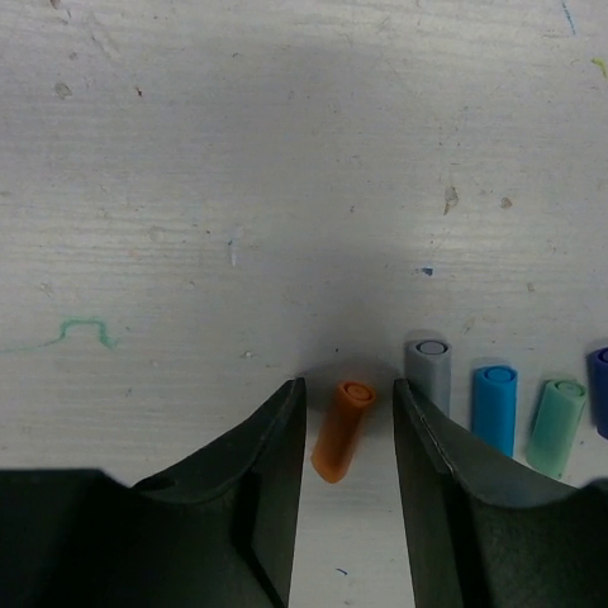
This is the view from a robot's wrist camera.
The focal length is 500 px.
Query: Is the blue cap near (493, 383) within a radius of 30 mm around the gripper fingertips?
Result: No.
